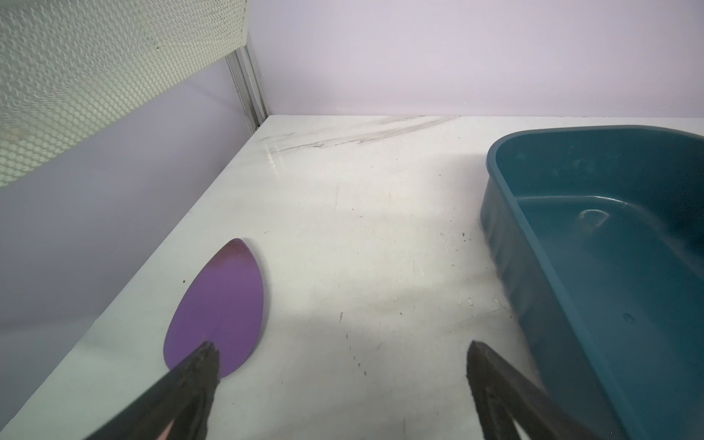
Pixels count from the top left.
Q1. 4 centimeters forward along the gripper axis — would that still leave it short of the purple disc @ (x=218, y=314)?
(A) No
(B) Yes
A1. B

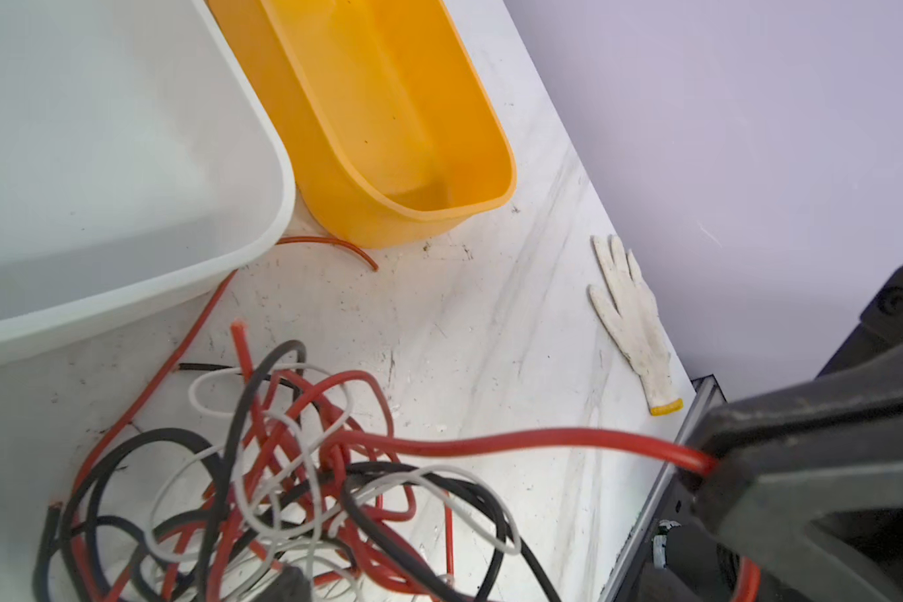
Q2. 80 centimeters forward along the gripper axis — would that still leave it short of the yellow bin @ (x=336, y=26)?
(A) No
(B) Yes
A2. A

